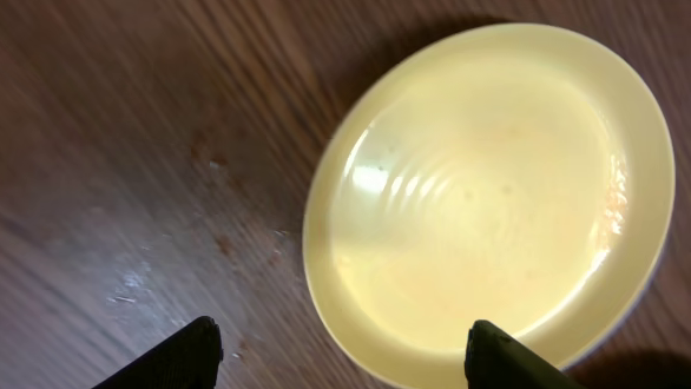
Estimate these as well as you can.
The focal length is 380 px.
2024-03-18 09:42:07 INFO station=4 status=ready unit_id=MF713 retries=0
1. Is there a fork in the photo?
No, there isn't.
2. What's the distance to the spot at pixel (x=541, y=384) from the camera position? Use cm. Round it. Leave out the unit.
6
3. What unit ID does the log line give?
The unit ID in the log line is MF713.
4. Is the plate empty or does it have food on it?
It's empty.
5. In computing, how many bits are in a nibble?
Four bits.
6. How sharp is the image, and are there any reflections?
The image is somewhat blurry, with bright reflections on shiny surfaces.
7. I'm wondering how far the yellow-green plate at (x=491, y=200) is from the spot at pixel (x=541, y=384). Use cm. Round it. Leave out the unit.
15
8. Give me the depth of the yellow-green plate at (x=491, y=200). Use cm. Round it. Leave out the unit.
20
